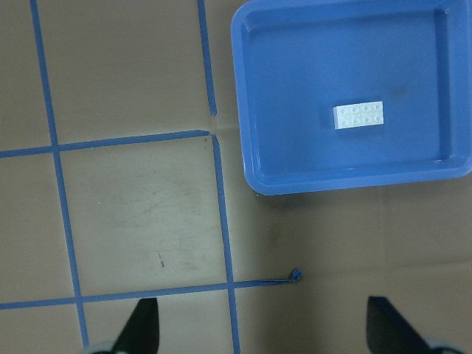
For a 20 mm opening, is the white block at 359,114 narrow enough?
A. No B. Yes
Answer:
A
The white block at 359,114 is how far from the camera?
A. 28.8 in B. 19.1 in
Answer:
B
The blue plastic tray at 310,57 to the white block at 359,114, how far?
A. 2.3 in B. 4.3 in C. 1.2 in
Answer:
B
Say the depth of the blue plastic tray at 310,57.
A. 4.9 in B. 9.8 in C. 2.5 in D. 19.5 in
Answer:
D
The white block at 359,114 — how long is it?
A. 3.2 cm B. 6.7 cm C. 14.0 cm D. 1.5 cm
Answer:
B
